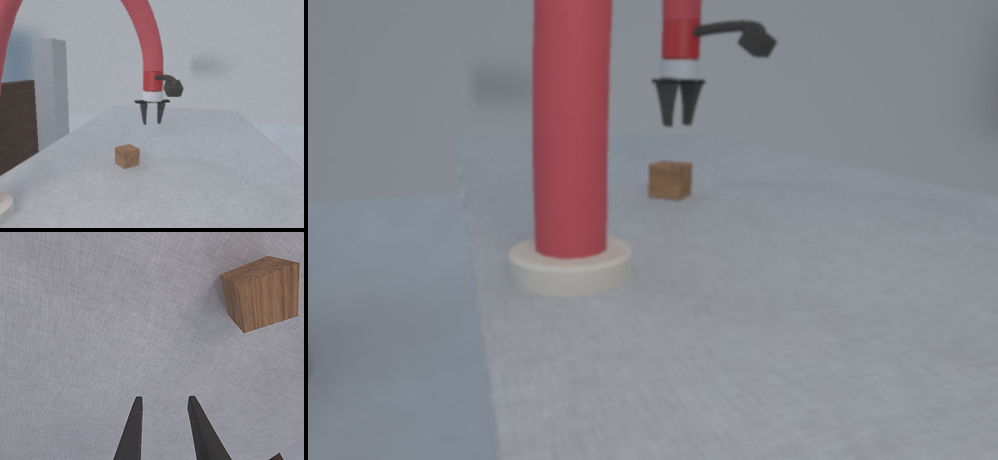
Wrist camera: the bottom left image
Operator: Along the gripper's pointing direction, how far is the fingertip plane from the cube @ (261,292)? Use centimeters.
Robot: Around 3.8 centimeters forward.
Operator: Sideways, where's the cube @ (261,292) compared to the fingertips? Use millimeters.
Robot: Something like 72 millimeters to the right.
